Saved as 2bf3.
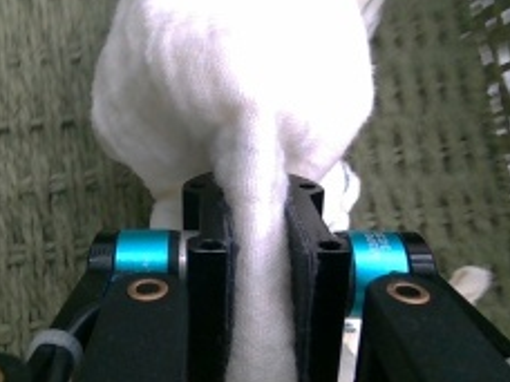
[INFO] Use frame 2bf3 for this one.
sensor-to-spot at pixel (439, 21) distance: 0.20m.
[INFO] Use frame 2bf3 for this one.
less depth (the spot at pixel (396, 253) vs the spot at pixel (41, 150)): The spot at pixel (396, 253).
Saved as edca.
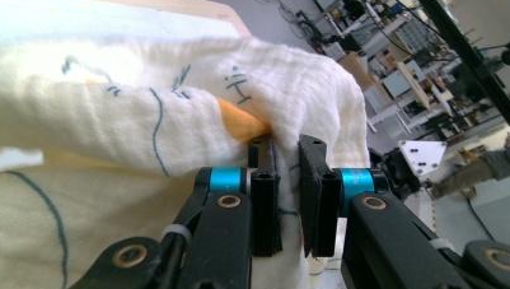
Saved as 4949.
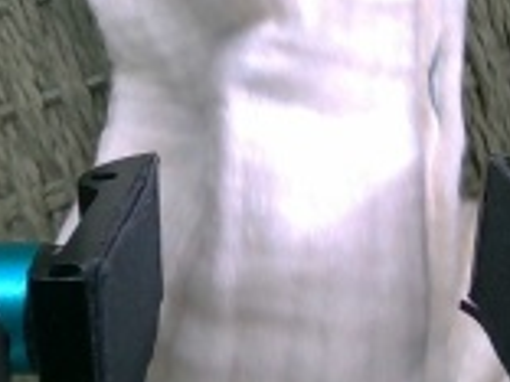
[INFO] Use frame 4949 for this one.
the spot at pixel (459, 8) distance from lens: 0.15m.
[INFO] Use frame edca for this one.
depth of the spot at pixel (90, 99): 0.10m.
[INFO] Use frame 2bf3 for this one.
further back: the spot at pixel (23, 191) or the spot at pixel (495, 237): The spot at pixel (495, 237).
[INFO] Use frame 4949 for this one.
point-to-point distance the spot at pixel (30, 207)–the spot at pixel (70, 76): 0.03m.
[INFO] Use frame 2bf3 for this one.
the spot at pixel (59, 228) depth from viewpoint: 0.15m.
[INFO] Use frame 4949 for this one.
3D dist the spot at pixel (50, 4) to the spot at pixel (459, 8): 0.09m.
